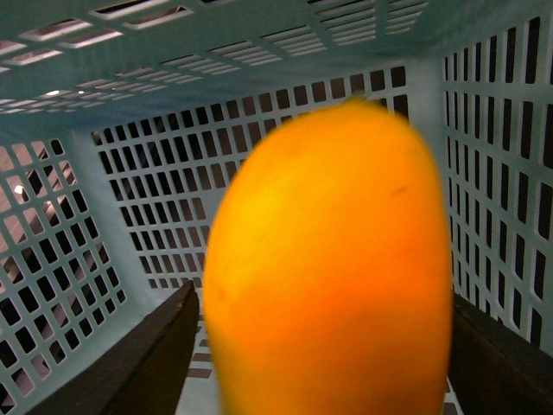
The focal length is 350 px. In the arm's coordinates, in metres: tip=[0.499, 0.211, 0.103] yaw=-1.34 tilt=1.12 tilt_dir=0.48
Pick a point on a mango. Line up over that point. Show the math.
Mango: pixel (328, 260)
Going straight down, the gripper lands at: (303, 288)
Error right in the image ≈ 0.016 m
Error up in the image ≈ -0.005 m, after correcting for the viewing angle (in raw pixels, the point is above the landing spot)
Image right, in the arm's axes = (cos(yaw), sin(yaw)) = (cos(-1.34), sin(-1.34)) = (0.229, -0.973)
Image up, in the arm's axes = (-sin(yaw), cos(yaw)) = (0.973, 0.229)
Move = error right × image right + error up × image up = 0.016 × (0.229, -0.973) + (-0.005) × (0.973, 0.229) = (-0.001, -0.017) m
New position = tip + move = (0.499, 0.211) + (-0.001, -0.017) = (0.498, 0.194) m
Length of the move = √((-0.001)² + (-0.017)²) = 0.017 m
Lined up to begin with (within 0.02 m)? 0.017 < 0.02, so yes
